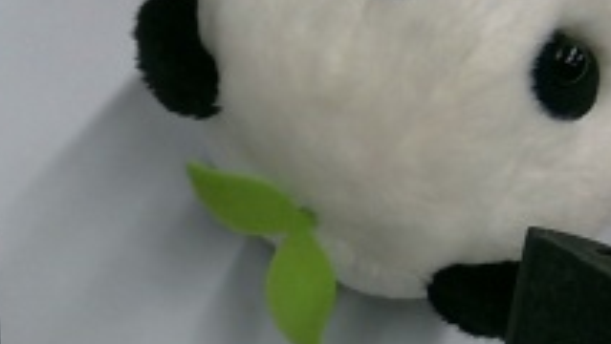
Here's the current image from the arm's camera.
Which has the larger distance to the camera, the point at 360,296 or the point at 219,159?
The point at 360,296.
Give me the range from the camera to the panda at 437,87. I need it in cm. Round it.
15 centimetres.
The point at 245,204 — depth? I need it in cm. Round it.
16 centimetres.
Please tell me the depth of the point at 193,184 as seen from the camera. I need it in cm. Round it.
16 centimetres.
